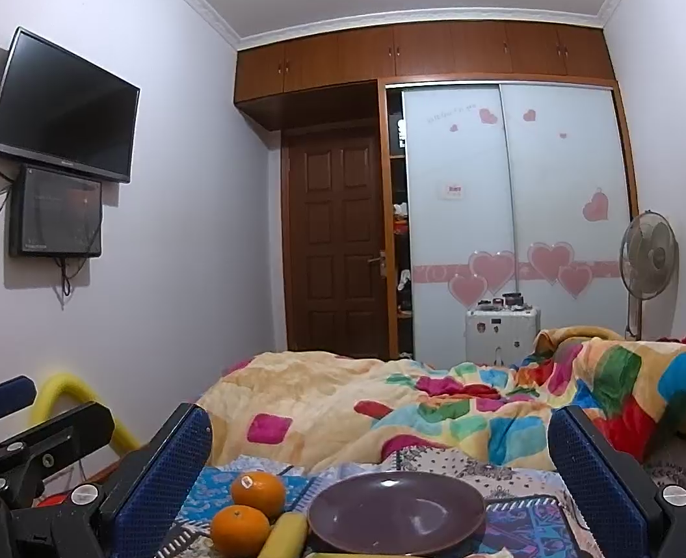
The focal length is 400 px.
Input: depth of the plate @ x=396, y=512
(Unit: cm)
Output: 40.5 centimetres
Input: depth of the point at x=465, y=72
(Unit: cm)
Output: 218.8 centimetres
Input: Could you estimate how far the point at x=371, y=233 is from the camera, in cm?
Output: 298.1 centimetres
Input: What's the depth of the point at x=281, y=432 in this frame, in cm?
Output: 78.4 centimetres
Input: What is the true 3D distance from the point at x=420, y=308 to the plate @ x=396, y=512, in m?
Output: 1.962 metres
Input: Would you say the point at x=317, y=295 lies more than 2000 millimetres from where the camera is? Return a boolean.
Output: true
